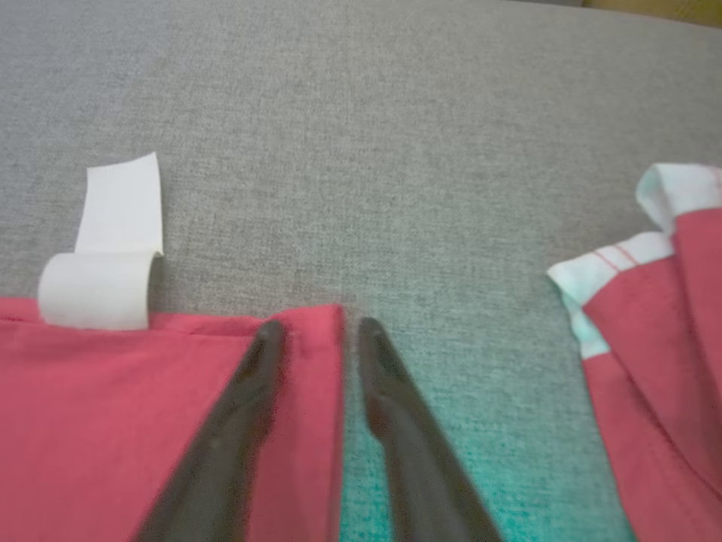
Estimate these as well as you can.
1. the curled white strip near (110, 264) further than 16cm from cam
Return a boolean.
False
2. pixel (679, 142) further than 33cm from cam
Return a boolean.
False
3. pixel (77, 309) further than 4cm from cam
Return a boolean.
True
4. pixel (191, 81) further than 32cm from cam
Return a boolean.
False
5. pixel (34, 52) further than 30cm from cam
Return a boolean.
False
6. pixel (4, 375) further than 20cm from cam
Return a boolean.
False
7. i need the depth for pixel (484, 435)
In cm, please. A rough figure will do.
10
